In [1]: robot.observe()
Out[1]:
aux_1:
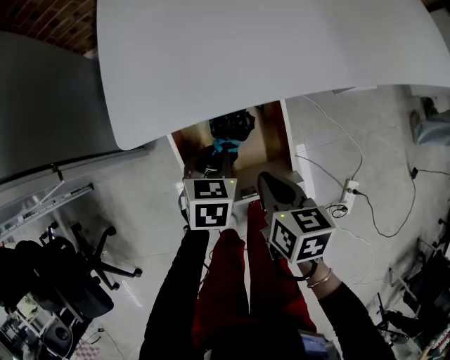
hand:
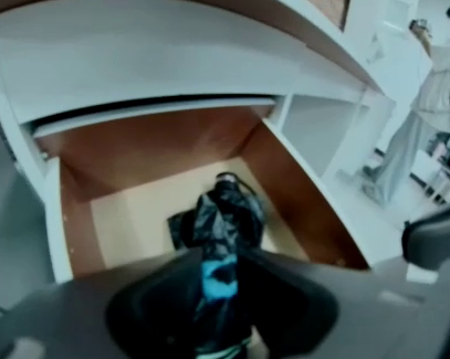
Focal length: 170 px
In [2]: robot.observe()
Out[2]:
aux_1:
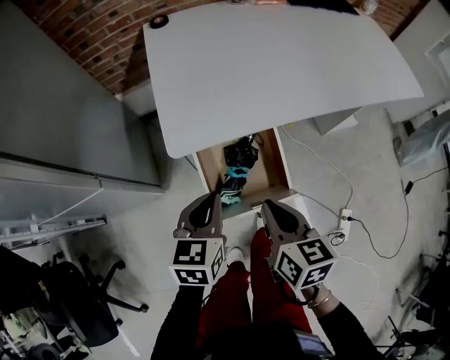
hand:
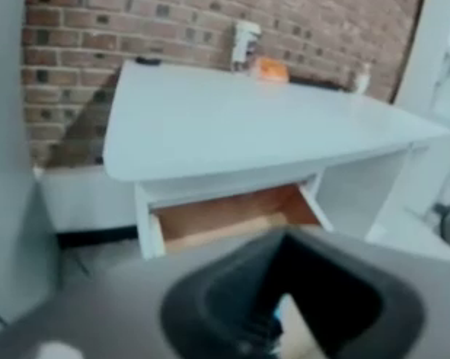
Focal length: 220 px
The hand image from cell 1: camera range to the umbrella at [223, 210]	193 mm.
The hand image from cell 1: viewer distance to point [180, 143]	201 mm.
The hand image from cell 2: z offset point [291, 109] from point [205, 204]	89 mm.
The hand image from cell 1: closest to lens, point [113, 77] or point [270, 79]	Point [113, 77].
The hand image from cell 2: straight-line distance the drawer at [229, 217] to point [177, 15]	632 mm.
